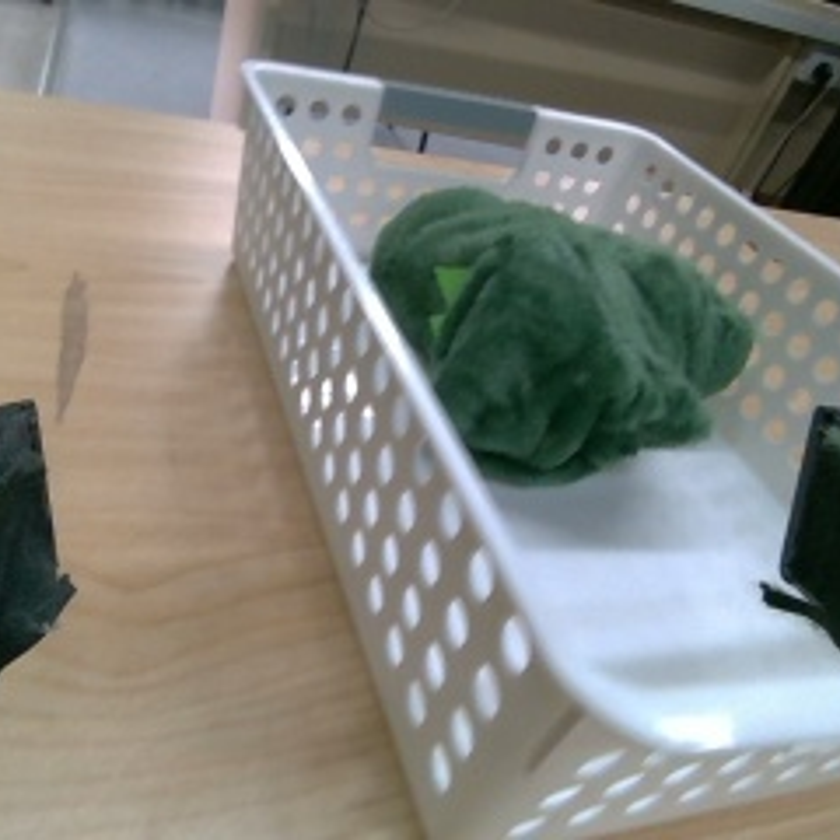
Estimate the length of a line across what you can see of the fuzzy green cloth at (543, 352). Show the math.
True span ≈ 9.5 cm
Endpoints: (501, 477), (586, 229)
Apparent span = √((586 - 501)² + (477 - 229)²) = 262 px
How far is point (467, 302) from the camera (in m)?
0.268
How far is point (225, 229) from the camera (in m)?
0.372
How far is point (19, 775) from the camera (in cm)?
16.3
